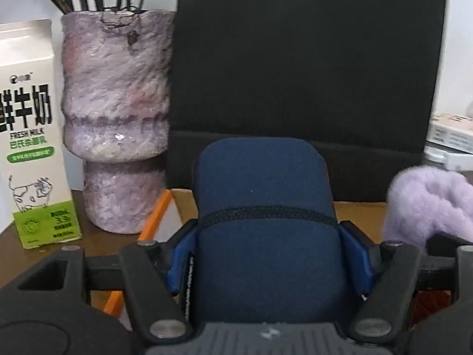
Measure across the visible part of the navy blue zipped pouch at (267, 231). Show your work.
Real span ≈ 5.7 cm
Edge pixels: (195, 231), (340, 231)
Apparent span = 340 - 195 = 145 px
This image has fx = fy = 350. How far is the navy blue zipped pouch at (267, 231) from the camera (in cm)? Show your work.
Distance = focal length * real span / apparent span = 350 * 5.7 / 145 = 13.8 cm
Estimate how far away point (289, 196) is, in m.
0.14
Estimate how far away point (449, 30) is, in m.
0.40
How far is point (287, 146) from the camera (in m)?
0.17
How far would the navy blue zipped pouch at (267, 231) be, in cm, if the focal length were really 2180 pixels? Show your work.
Distance = focal length * real span / apparent span = 2180 * 5.7 / 145 = 85.7 cm
